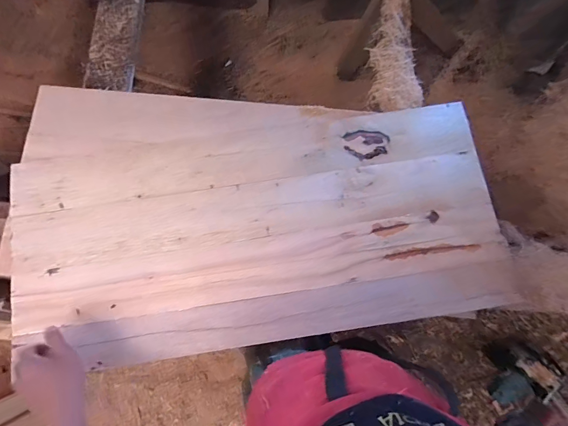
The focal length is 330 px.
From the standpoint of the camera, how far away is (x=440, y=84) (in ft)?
4.148

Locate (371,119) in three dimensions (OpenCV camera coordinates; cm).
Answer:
(17.9, -19.4, 68.8)

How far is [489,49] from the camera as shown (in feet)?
4.269

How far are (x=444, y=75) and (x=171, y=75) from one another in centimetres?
119.6

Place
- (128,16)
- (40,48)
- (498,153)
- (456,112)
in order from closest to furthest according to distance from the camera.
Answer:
(456,112) < (128,16) < (498,153) < (40,48)

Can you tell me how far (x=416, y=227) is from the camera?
659 mm

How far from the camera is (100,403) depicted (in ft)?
4.392

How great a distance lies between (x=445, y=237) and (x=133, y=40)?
0.843m

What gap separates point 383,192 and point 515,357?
1.146m

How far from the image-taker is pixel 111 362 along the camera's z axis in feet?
1.900

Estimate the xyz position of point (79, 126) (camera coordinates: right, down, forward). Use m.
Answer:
(-0.444, -0.187, 0.685)

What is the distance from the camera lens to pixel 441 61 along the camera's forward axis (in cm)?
131.7

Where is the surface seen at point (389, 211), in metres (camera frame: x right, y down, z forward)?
(0.205, -0.003, 0.661)

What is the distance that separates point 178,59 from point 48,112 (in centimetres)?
93.8

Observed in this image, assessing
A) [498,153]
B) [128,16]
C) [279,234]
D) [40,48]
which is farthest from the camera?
[40,48]

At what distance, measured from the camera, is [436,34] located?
4.147 ft

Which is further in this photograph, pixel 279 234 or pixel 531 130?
pixel 531 130

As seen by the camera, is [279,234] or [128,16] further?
[128,16]

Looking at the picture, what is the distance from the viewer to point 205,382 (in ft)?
4.601

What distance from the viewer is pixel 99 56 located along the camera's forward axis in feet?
2.491

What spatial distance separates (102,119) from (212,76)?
0.963 meters

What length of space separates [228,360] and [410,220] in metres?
1.098
